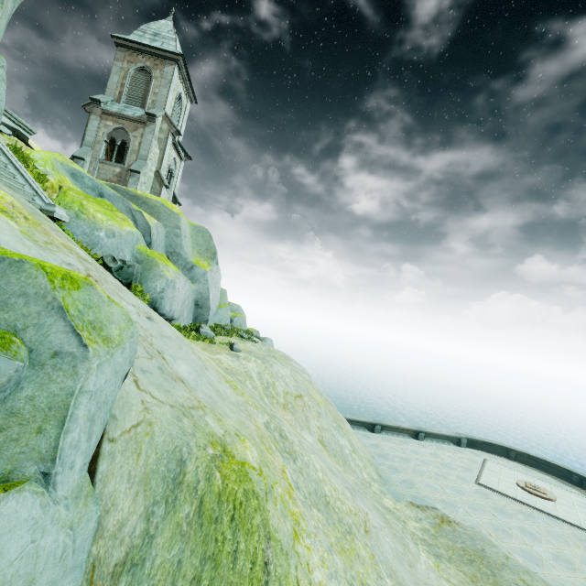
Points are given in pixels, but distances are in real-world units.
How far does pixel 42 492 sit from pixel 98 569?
1420mm

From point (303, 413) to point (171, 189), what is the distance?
23706 millimetres

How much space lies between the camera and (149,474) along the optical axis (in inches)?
157

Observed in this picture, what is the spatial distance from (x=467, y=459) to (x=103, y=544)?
82.4 feet

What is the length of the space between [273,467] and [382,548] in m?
5.37

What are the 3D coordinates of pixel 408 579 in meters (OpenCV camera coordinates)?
(3.22, 7.97, 8.16)

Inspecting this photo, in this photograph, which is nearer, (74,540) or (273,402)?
(74,540)

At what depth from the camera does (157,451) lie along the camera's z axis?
13.5 feet

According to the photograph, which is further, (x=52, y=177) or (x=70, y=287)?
(x=52, y=177)

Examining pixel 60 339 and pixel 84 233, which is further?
pixel 84 233

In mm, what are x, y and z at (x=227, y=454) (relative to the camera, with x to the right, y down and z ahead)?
(-1082, 2672, 4844)

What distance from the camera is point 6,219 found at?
523 centimetres

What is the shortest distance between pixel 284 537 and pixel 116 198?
52.3 feet

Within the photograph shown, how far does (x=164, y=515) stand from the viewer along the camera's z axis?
3.90 meters

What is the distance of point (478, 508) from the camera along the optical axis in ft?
49.0

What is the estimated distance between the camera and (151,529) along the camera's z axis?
379 centimetres

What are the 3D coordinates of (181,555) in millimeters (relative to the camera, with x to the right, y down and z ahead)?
(-1448, 3415, 3814)

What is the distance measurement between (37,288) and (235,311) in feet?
72.1

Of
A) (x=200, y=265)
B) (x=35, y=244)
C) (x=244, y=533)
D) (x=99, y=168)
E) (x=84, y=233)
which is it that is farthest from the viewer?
(x=99, y=168)

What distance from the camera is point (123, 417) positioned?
161 inches

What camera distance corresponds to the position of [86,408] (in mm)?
3402

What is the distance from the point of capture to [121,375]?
4145mm

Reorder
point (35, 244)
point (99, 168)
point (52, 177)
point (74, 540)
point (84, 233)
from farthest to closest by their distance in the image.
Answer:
point (99, 168)
point (52, 177)
point (84, 233)
point (35, 244)
point (74, 540)
